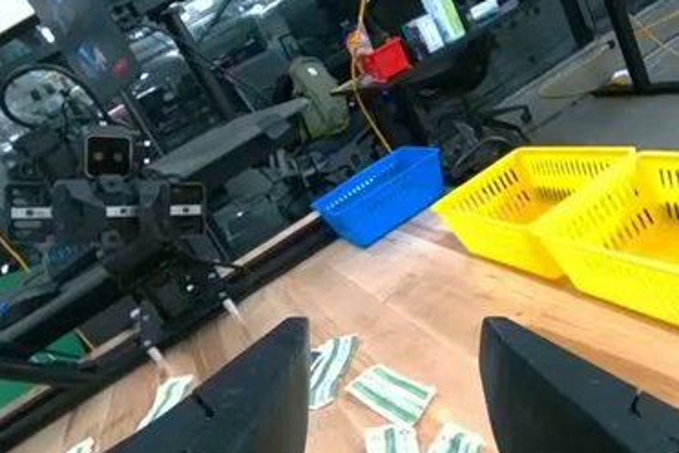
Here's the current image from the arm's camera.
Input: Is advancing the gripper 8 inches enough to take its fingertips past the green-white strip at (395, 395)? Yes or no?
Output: no
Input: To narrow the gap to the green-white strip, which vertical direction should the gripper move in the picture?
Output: down
